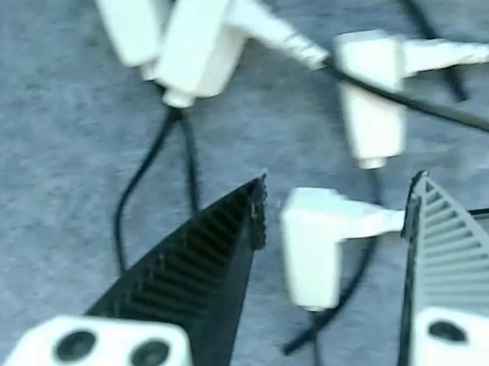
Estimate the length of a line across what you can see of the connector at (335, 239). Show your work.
Physical size ≈ 5.6 cm
Edge pixels: (312, 311), (348, 199)
Apparent size = sqrt((348 - 312)^2 + (311 - 199)^2) = 118 px
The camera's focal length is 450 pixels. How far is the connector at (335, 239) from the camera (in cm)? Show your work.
Depth = focal length * physical size / apparent size = 450 * 5.6 / 118 = 21.4 cm
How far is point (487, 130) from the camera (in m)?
0.193
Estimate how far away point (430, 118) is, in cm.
20.1
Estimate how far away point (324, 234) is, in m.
0.195
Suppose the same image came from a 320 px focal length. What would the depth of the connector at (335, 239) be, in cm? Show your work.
Depth = focal length * physical size / apparent size = 320 * 5.6 / 118 = 15.2 cm
